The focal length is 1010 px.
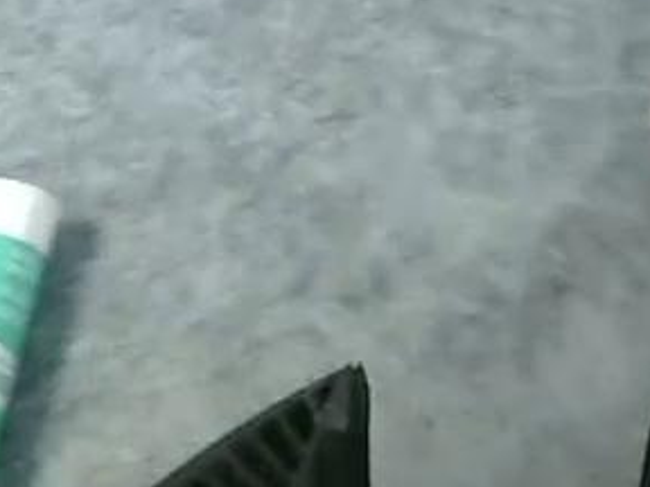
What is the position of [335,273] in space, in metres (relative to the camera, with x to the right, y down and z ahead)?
(0.002, 0.006, 0.204)

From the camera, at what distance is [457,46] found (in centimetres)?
22.2

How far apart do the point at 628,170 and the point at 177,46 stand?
0.104 m

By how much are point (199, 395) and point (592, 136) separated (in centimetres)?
9.5

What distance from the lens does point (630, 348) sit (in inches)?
7.39

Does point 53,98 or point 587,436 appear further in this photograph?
point 53,98

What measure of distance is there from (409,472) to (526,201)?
0.059 meters

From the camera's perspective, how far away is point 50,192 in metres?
0.222

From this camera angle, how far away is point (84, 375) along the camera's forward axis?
0.204m

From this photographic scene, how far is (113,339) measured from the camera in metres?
0.206

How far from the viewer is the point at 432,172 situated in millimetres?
210

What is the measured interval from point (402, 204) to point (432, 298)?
0.072ft

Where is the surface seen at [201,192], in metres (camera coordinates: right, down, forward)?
(-0.025, -0.011, 0.216)

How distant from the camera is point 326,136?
218 millimetres

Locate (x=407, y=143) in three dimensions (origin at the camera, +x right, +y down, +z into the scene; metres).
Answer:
(0.017, -0.021, 0.214)

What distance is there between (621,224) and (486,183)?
0.094ft

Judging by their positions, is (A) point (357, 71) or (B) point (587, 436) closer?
(B) point (587, 436)

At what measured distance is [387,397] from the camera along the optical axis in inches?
7.56

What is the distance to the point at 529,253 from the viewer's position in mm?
199

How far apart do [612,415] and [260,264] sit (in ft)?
0.247
